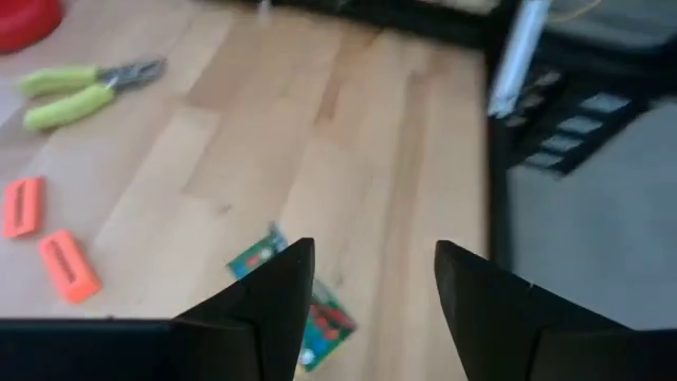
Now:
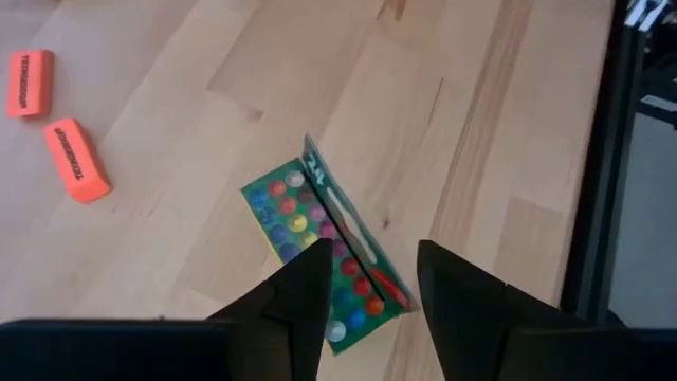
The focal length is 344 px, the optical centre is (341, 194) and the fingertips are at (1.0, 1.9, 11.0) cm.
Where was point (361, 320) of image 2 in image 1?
[324, 344]
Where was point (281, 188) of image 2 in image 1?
[255, 261]
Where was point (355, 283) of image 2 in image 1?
[315, 319]
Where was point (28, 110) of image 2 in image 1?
[24, 228]
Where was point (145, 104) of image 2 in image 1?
[128, 211]
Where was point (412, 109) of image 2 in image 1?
[349, 193]
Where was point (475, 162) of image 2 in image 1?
[403, 229]
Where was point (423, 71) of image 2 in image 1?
[354, 162]
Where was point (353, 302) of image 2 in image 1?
[316, 333]
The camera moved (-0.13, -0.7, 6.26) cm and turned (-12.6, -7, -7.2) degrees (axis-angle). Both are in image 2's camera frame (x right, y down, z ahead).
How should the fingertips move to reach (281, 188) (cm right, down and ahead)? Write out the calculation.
Same point in image 1: (255, 261)
Lens distortion: small, but the point shifts too little to triangulate reliably
Depth by eye ≈ 13.6 cm
Right of the camera = (x − centre x) × depth ÷ focal length = (281 − 341) × 13.6 ÷ 344 = -2.4 cm
Down from the camera = (y − centre y) × depth ÷ focal length = (188 − 194) × 13.6 ÷ 344 = -0.2 cm
Offset = (right, down, depth) − fingertips = (-2.4, -0.2, 13.6) − (1.0, 1.9, 11.0) = (-3.4, -2.1, 2.6) cm
If I closed now, would that point be between the fingertips? no
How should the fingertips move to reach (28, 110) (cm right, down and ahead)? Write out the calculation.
Same point in image 1: (24, 228)
Lens distortion: small
Corrected for the turn = (24, 228) rotated by (12.6, 7, 7.2) degrees = (93, 118)
Parallax in x = 93 − 28 = 65 px
Pixels from centre = 93 − 341 = -248 px
Depth = (focal length × move right − pixels from centre × move ahead) ÷ parallax = (344 × (-0.13) − (-248) × 6.26) ÷ 65 = (-44.72 − (-1552.48)) ÷ 65 = 1507.76 ÷ 65 = 23.2 cm
Right of the camera ≈ -21.5 cm
Down from the camera ≈ -5.7 cm
Offset = (right, down, depth) − fingertips = (-21.5, -5.7, 23.2) − (1.0, 1.9, 11.0) = (-22.5, -7.6, 12.2) cm
If I closed now, would that point be between the fingertips? no
